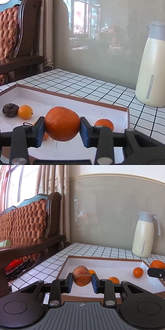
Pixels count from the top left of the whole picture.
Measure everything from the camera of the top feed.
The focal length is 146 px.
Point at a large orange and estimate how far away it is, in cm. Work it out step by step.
Pixel: (62, 124)
Edges: (62, 106), (62, 141)
Size in the image = 141 - 106 = 35 px
Physical size ~ 3.2 cm
Depth = focal length * physical size / size in the image = 146 * 3.2 / 35 = 13.3 cm
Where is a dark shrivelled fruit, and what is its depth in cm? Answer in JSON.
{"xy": [10, 110], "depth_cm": 34.1}
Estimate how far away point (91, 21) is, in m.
0.617
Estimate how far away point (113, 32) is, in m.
0.566
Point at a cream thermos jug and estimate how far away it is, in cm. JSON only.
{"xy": [157, 68], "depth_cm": 36.9}
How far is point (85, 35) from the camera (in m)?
0.660
